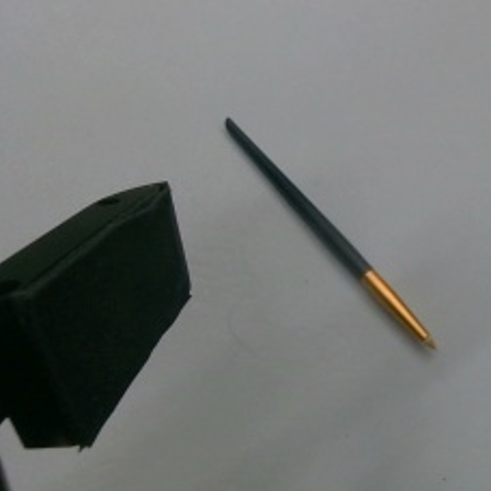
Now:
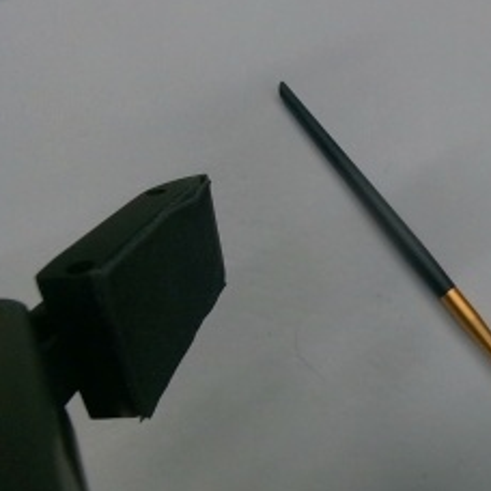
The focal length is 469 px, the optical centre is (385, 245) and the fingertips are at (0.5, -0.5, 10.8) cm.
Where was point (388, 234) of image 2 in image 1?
[317, 233]
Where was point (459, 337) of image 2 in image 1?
[378, 313]
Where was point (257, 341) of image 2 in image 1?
[192, 322]
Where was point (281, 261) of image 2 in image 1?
[219, 256]
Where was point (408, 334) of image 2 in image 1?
[332, 313]
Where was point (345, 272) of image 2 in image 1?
[277, 263]
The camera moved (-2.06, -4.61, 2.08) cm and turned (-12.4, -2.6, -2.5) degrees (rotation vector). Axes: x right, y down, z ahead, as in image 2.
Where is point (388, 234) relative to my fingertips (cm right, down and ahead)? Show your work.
Match in image 1: (317, 233)
Lens distortion: small
Corrected for the turn = (317, 233) rotated by (12.4, 2.6, 2.5) degrees = (340, 127)
Disparity in y = 127 − 234 = -107 px
Pixels from centre = 127 − 245 = -118 px
Depth = (focal length × move down − pixels from centre × move ahead) / disparity = (469 × (-4.61) − (-118) × 2.08) / (-107) = (-2162.09 − (-245.44)) / (-107) = -1916.65 / (-107) = 17.9 cm
Right of the camera = (x − centre x) × depth / focal length = (388 − 385) × 17.9 / 469 = 0.1 cm
Down from the camera = (y − centre y) × depth / focal length = (234 − 245) × 17.9 / 469 = -0.4 cm
From the fingertips = (right, down, depth) − fingertips = (0.1, -0.4, 17.9) − (0.5, -0.5, 10.8) = (-0.4, 0.1, 7.1) cm
Would closing now pinch that exact spot? no
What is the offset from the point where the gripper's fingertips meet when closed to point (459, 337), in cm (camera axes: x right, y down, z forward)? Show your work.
Match in image 1: (378, 313)
Lens distortion: small
Corrected for the turn = (378, 313) rotated by (12.4, 2.6, 2.5) degrees = (399, 211)
Disparity in y = 211 − 337 = -126 px
Pixels from centre = 211 − 245 = -34 px
Depth = (focal length × move down − pixels from centre × move ahead) / disparity = (469 × (-4.61) − (-34) × 2.08) / (-126) = (-2162.09 − (-70.72)) / (-126) = -2091.37 / (-126) = 16.6 cm
Right of the camera = (x − centre x) × depth / focal length = (459 − 385) × 16.6 / 469 = 2.6 cm
Down from the camera = (y − centre y) × depth / focal length = (337 − 245) × 16.6 / 469 = 3.3 cm
From the fingertips = (right, down, depth) − fingertips = (2.6, 3.3, 16.6) − (0.5, -0.5, 10.8) = (2.1, 3.8, 5.8) cm
Would closing now pinch that exact spot? no
